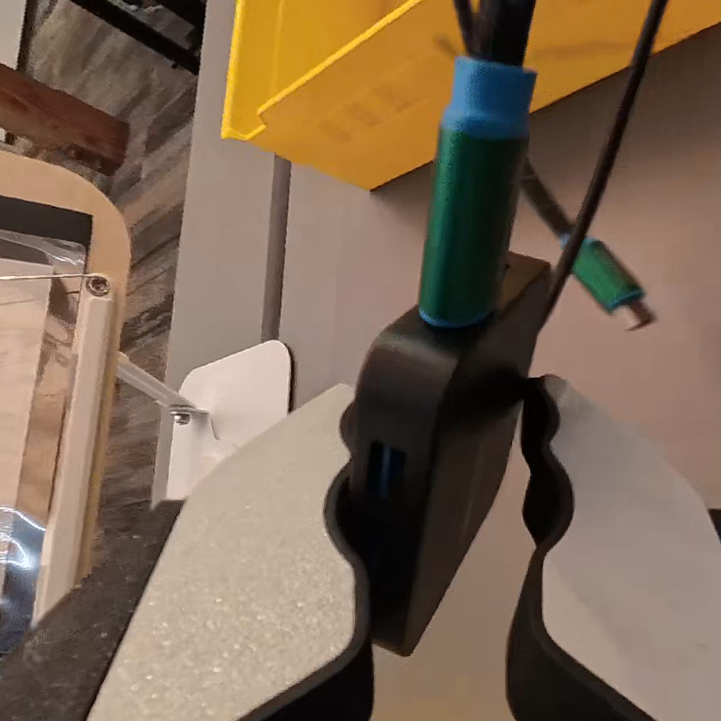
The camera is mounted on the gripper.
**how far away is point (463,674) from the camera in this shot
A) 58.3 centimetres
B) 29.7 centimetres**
B

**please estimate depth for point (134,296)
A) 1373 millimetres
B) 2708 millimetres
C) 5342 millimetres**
B

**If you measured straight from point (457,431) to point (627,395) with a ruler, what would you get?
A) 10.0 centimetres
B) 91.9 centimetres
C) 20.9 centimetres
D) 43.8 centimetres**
C

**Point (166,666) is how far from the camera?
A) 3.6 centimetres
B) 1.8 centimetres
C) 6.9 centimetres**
C

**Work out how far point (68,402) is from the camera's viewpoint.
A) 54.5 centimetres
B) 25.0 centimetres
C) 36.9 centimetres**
C

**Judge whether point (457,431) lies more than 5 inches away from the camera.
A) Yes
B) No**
B

